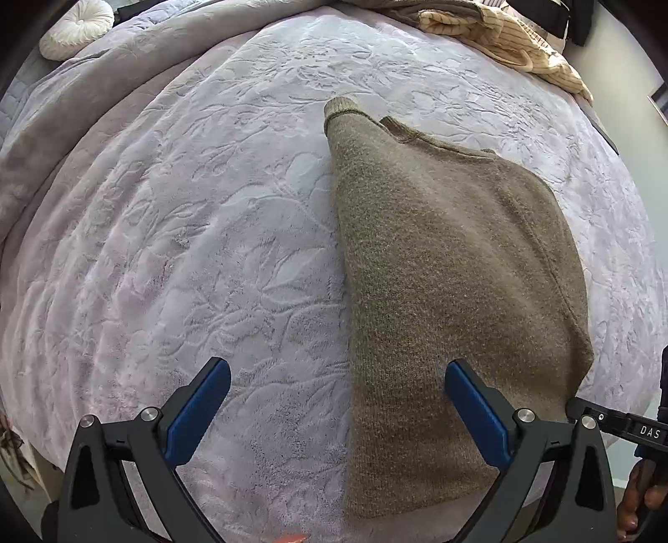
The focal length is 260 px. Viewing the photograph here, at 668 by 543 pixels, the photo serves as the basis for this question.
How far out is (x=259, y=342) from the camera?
0.17m

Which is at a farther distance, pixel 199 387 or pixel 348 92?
pixel 348 92

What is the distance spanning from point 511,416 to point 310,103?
301 millimetres

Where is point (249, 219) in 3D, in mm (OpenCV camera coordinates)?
(-68, -49, 190)

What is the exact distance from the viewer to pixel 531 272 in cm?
14.1

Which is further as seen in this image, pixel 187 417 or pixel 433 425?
pixel 433 425

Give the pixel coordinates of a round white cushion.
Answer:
(77, 27)

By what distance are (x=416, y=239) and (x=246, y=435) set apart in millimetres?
164

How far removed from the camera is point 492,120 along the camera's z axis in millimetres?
257

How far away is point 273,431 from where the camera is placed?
14.8 cm

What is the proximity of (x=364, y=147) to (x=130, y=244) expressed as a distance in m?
0.21

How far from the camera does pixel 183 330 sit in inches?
6.35

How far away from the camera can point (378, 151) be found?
15.1cm

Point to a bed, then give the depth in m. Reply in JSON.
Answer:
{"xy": [175, 233], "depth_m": 0.182}

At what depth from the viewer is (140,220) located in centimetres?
18.3

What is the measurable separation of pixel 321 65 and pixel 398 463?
1.335 ft

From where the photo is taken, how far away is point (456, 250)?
0.13 meters

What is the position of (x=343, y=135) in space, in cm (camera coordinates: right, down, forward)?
(0.5, -10.5, 16.2)

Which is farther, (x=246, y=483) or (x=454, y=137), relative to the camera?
(x=454, y=137)
